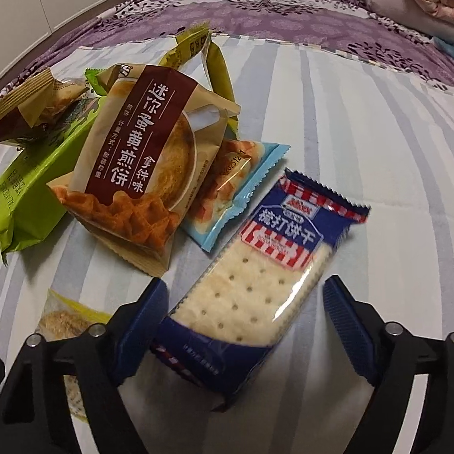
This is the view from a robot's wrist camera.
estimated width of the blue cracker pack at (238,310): 1.8 inches.
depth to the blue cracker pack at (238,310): 3.9 inches.
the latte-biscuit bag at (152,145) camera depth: 4.0 inches.
